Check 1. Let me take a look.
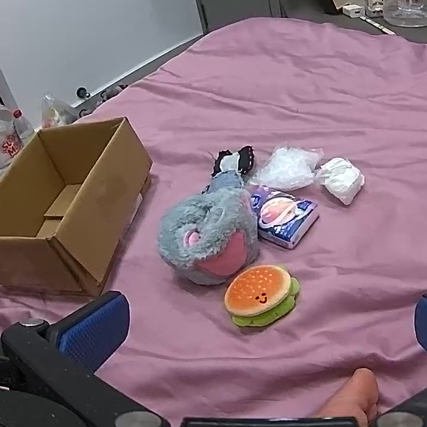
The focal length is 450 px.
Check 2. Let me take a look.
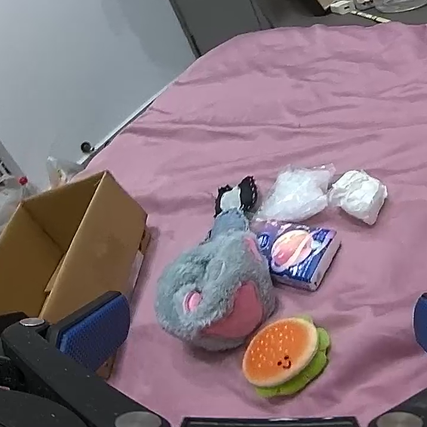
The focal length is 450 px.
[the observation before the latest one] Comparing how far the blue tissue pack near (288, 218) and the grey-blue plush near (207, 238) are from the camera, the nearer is the grey-blue plush.
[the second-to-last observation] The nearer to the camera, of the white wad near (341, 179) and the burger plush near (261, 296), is the burger plush.
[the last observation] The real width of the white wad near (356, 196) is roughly 4.6 centimeters.
